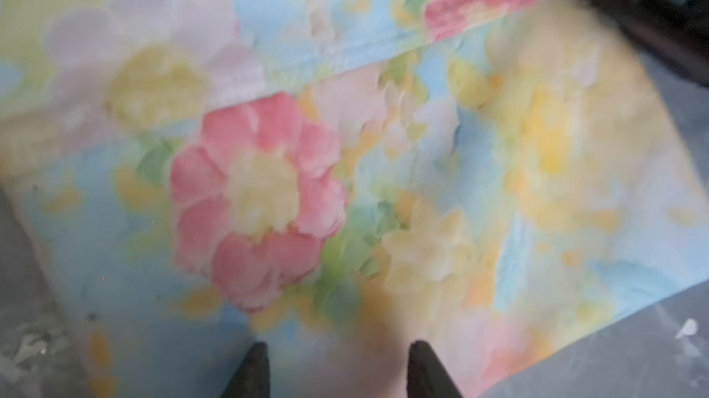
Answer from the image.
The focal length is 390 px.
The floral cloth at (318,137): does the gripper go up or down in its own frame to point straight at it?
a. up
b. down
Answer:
a
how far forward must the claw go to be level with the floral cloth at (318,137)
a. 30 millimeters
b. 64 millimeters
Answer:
a
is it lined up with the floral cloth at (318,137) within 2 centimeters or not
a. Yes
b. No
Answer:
b
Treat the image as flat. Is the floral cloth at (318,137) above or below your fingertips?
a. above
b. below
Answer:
a
